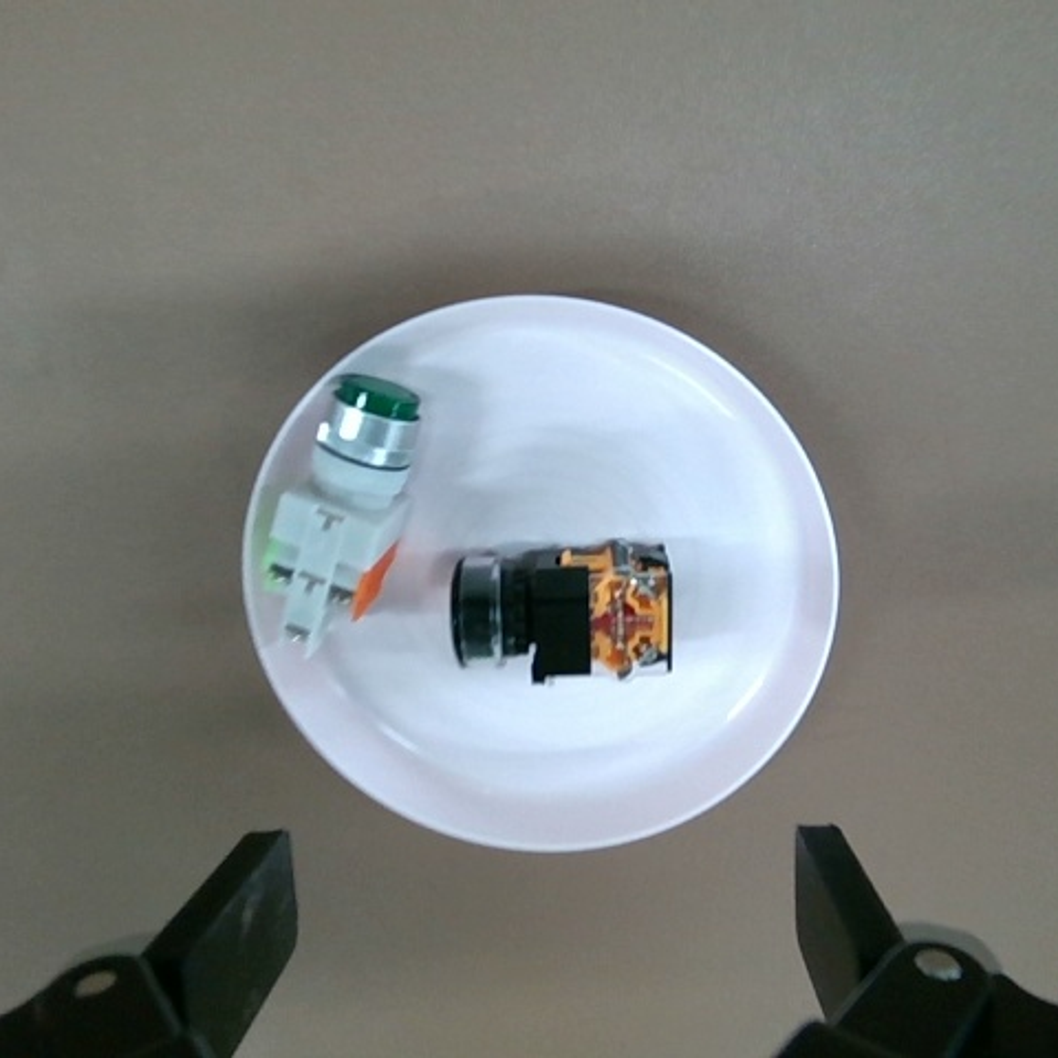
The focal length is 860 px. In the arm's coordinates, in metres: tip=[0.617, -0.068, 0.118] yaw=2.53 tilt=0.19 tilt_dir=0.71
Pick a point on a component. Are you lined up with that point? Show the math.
Component: at (583, 605)
Going straight down, the gripper lands at: (577, 629)
Offset right in the image: about 0.002 m
Offset up in the image: about 0.008 m
Image right, in the arm's axes = (cos(yaw), sin(yaw)) = (cos(2.53), sin(2.53)) = (-0.819, 0.574)
Image up, in the arm's axes = (-sin(yaw), cos(yaw)) = (-0.574, -0.819)
Move = offset right * image right + offset up * image up = 0.002 * (-0.819, 0.574) + 0.008 * (-0.574, -0.819) = (-0.006, -0.005) m
Target = tip + move = (0.617, -0.068) + (-0.006, -0.005) = (0.611, -0.073) m
Distance to move = sqrt((-0.006)^2 + (-0.005)^2) = 0.008 m
Lined up (within 0.02 m)? 0.008 < 0.02, so yes
